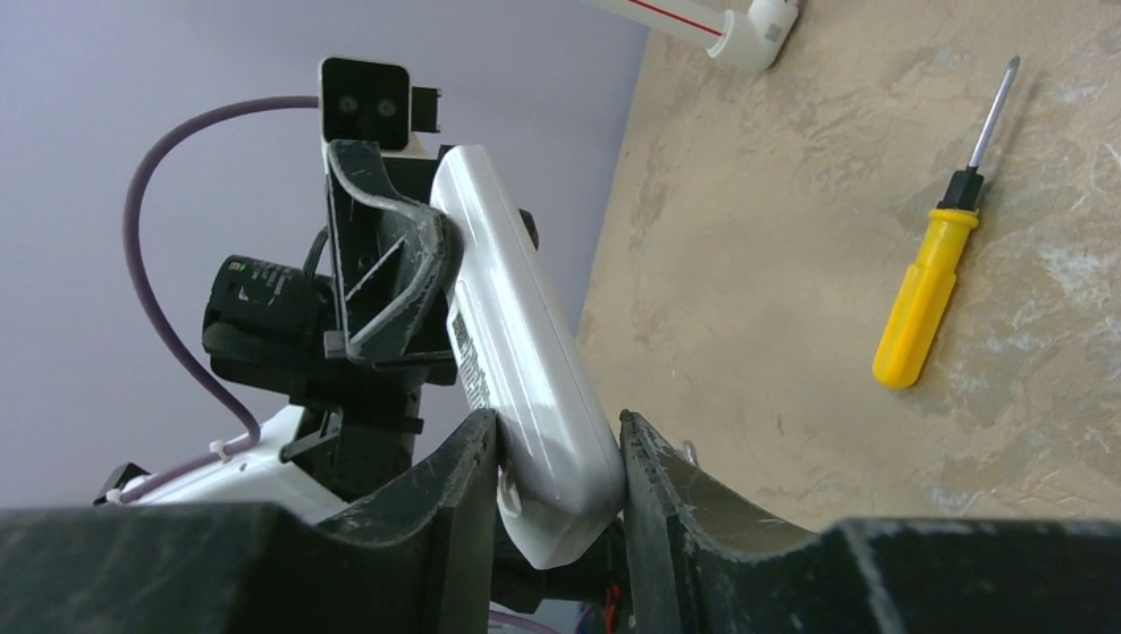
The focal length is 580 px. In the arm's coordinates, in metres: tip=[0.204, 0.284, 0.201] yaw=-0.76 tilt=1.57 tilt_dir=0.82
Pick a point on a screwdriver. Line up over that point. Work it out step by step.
Screwdriver: pixel (928, 280)
Where the gripper would land: (1069, 523)
Gap right in the picture ≈ 0.013 m, after correcting for the viewing angle (in raw pixels, the point is left of the landing spot)
Gap up in the picture ≈ 0.101 m
Picture right, in the arm's axes = (cos(yaw), sin(yaw)) = (cos(-0.76), sin(-0.76)) = (0.725, -0.689)
Picture up, in the arm's axes = (-sin(yaw), cos(yaw)) = (0.689, 0.725)
Move = gap right × picture right + gap up × picture up = 0.013 × (0.725, -0.689) + 0.101 × (0.689, 0.725) = (0.079, 0.064) m
New position = tip + move = (0.204, 0.284) + (0.079, 0.064) = (0.283, 0.348) m
Distance to move = √(0.079² + 0.064²) = 0.102 m
Lined up to begin with (within 0.02 m)? 0.102 ≥ 0.02, so no
